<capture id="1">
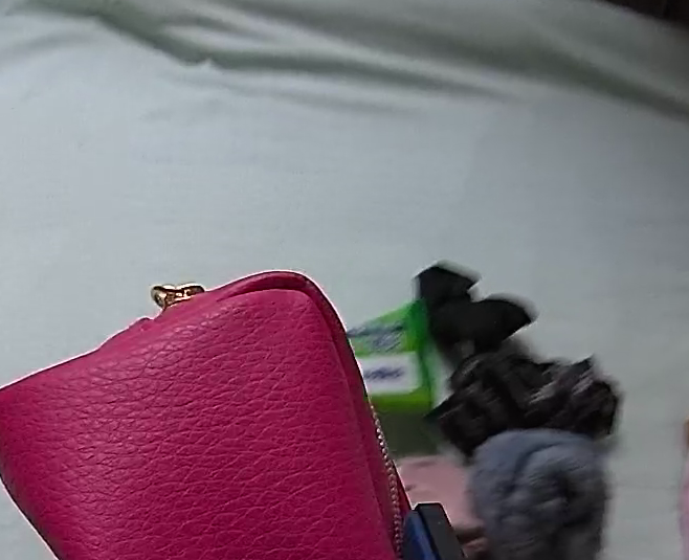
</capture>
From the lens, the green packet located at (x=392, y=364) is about 39.8 centimeters away.
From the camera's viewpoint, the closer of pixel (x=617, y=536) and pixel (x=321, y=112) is pixel (x=617, y=536).
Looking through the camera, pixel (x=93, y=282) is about 44.2 centimeters away.
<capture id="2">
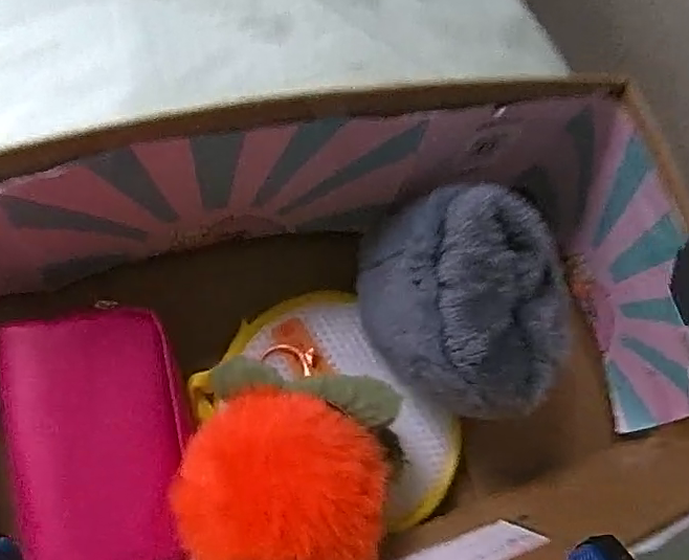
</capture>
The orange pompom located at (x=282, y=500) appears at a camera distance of 18.8 centimeters.
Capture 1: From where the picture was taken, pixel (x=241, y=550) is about 8.3 centimeters away.
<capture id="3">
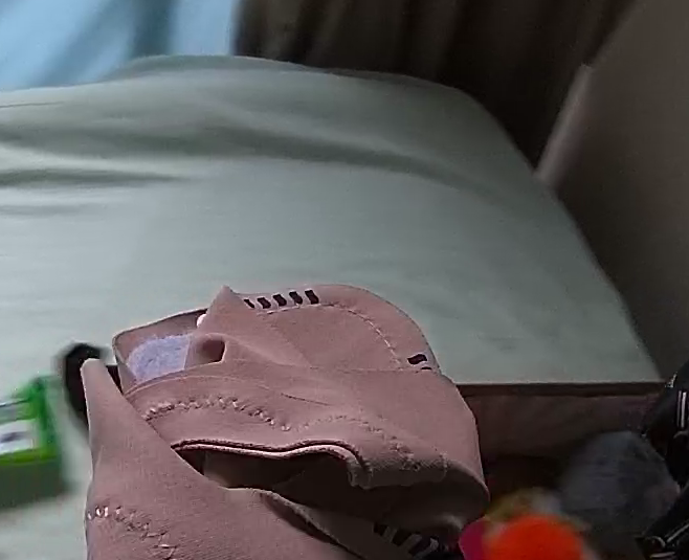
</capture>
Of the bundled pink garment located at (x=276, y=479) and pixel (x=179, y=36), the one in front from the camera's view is the bundled pink garment located at (x=276, y=479).
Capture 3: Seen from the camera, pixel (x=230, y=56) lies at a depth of 86.6 centimeters.
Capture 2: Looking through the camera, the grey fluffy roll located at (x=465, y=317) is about 23.2 centimeters away.
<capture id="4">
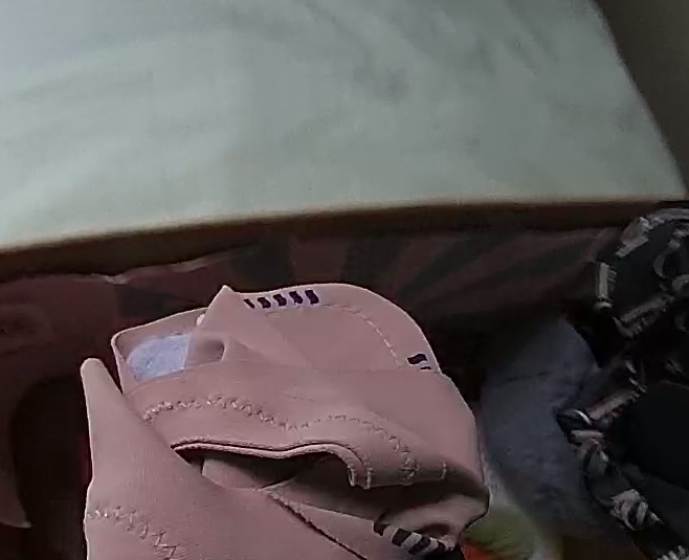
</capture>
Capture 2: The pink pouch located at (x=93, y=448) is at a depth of 20.6 centimeters.
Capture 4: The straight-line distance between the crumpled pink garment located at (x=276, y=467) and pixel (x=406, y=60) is 32.2 centimeters.
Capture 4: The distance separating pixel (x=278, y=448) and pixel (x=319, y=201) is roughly 23.1 centimeters.
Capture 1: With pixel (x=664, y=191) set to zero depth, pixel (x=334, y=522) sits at -53.0 centimeters.
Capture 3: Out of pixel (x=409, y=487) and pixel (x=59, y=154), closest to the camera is pixel (x=409, y=487).
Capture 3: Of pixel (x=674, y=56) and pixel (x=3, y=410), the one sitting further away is pixel (x=674, y=56).
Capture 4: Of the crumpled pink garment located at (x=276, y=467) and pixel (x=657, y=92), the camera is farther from pixel (x=657, y=92).
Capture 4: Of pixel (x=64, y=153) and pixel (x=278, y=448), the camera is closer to pixel (x=278, y=448).
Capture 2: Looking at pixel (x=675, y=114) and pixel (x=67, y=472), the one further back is pixel (x=675, y=114).
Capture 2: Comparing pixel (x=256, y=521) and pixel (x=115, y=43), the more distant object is pixel (x=115, y=43).
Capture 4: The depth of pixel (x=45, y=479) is 22.2 centimeters.
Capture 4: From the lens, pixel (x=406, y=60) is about 36.9 centimeters away.
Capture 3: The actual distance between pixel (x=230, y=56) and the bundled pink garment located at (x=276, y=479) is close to 86.1 centimeters.
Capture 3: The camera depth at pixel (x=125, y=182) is 71.1 centimeters.
